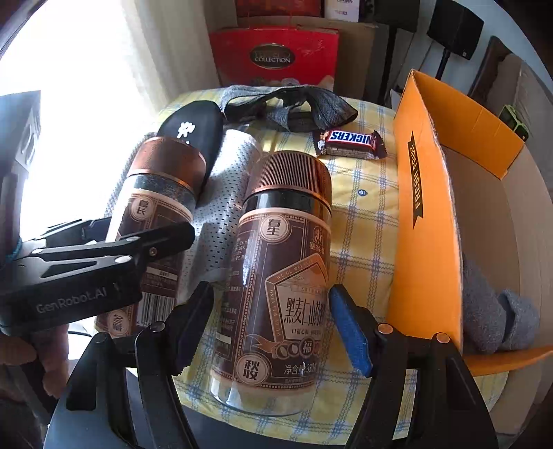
- the yellow checked cloth at (x=363, y=221) or the grey strap-like garment at (x=311, y=107) farther away: The grey strap-like garment
- dist pixel (x=110, y=304) to pixel (x=151, y=246): 4 cm
- nearest pick (the orange cardboard box at (x=425, y=214), the red gift box at (x=273, y=52)): The orange cardboard box
- pixel (x=189, y=203) camera depth: 14 cm
- pixel (x=151, y=246) depth: 10 cm
- pixel (x=222, y=395) depth: 8 cm
